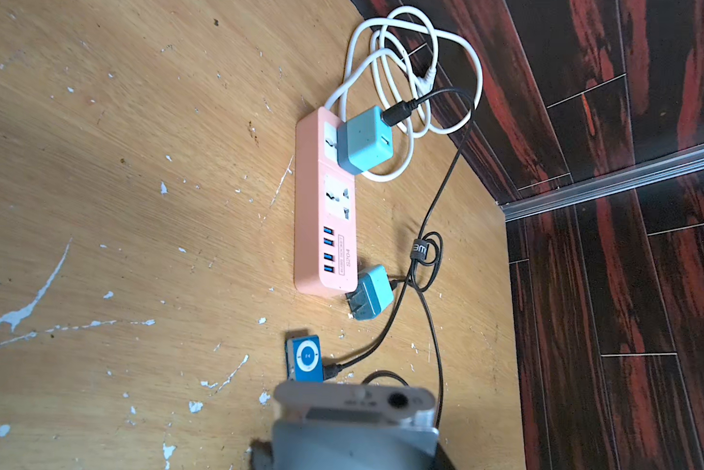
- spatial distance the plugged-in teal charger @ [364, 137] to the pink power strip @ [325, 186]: 5.2 cm
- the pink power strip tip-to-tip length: 16.2 cm
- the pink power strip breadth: 5.6 cm
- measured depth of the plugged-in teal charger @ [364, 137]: 28.6 cm
